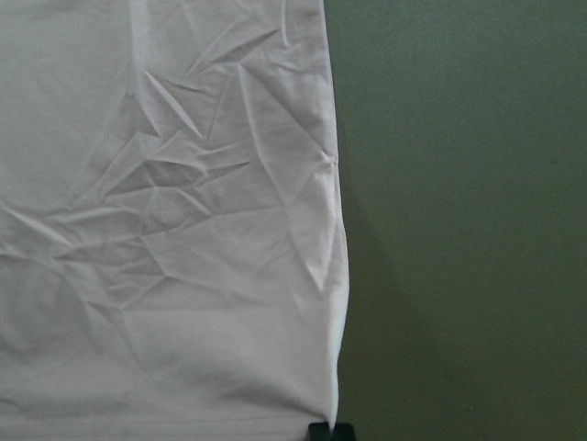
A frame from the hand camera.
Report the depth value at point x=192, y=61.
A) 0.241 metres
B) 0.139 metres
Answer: A
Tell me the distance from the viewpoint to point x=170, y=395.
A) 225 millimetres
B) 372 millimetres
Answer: A
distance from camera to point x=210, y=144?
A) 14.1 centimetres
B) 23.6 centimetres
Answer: B
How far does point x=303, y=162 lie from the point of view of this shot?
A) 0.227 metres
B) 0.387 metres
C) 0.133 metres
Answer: A
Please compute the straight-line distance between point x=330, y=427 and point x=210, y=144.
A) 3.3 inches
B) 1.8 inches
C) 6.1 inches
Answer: C
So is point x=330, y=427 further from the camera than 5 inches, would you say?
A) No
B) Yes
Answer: B
